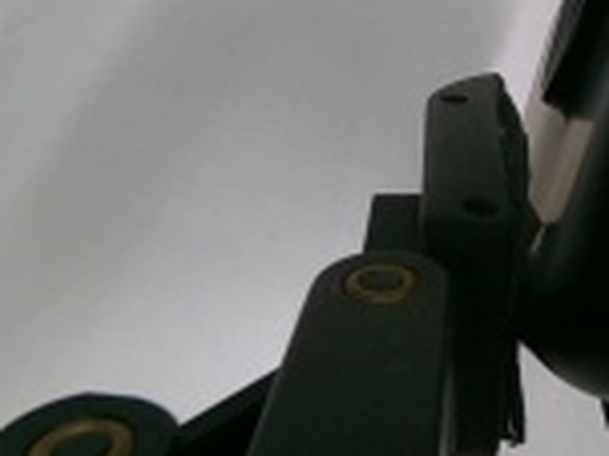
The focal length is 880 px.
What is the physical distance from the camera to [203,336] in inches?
8.96

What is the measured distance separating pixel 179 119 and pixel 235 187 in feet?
0.07

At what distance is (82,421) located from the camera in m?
0.07

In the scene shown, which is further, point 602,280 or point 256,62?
point 256,62

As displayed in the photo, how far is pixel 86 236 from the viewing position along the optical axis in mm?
223

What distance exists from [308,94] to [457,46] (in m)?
0.04

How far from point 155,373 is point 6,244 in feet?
0.15

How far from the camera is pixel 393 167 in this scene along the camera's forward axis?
0.775 ft

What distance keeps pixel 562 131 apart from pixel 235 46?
151mm

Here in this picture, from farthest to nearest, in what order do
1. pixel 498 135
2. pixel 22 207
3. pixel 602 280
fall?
pixel 22 207 → pixel 498 135 → pixel 602 280

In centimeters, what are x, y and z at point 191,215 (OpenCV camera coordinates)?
(-2.6, -0.3, 22.7)

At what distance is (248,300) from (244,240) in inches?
0.60

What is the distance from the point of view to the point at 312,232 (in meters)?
0.23

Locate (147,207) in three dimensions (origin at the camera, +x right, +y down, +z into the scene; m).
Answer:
(-0.037, -0.005, 0.225)

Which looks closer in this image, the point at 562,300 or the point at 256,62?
the point at 562,300

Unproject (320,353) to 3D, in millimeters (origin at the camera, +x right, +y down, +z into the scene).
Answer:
(2, 10, 71)

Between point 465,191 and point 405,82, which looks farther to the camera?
point 405,82

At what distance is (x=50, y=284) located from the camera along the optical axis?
22.2 centimetres

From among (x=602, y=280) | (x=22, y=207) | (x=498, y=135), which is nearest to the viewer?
(x=602, y=280)

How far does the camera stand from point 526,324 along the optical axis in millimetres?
80

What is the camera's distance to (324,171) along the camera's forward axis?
0.23 meters

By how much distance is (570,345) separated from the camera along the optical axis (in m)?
0.07

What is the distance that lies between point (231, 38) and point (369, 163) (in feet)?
0.16
